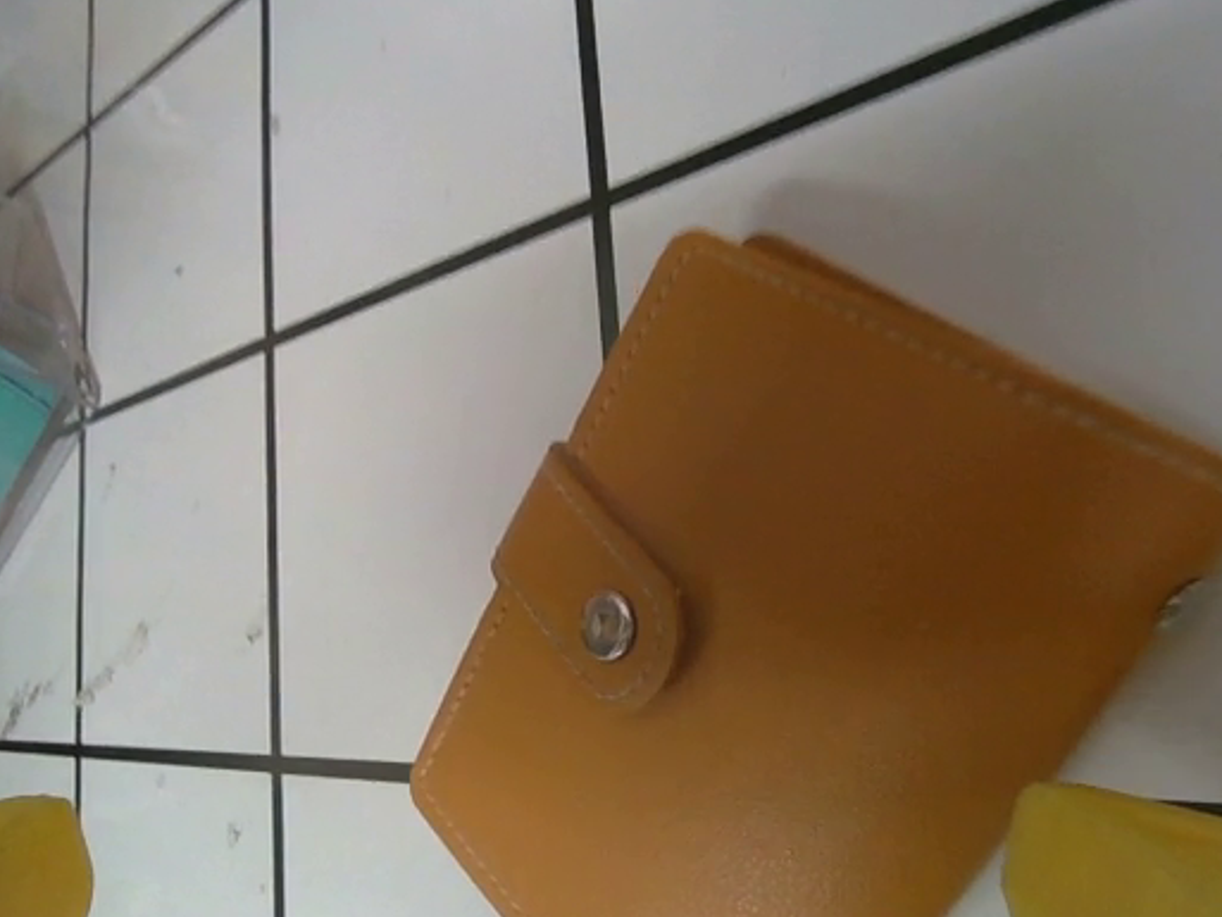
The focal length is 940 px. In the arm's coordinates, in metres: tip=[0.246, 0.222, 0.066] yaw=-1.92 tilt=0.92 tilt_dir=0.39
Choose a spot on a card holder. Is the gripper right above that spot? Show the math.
Card holder: pixel (834, 699)
Spot straight below the gripper: (732, 794)
Error right in the image: about 0.014 m
Error up in the image: about 0.011 m
Image right, in the arm's axes = (cos(yaw), sin(yaw)) = (cos(-1.92), sin(-1.92)) = (-0.342, -0.940)
Image up, in the arm's axes = (-sin(yaw), cos(yaw)) = (0.940, -0.342)
Move = error right * image right + error up * image up = 0.014 * (-0.342, -0.940) + 0.011 * (0.940, -0.342) = (0.006, -0.017) m
Target = tip + move = (0.246, 0.222) + (0.006, -0.017) = (0.252, 0.205) m
Length of the move = sqrt(0.006^2 + (-0.017)^2) = 0.018 m
Lined up (within 0.02 m)? 0.018 < 0.02, so yes
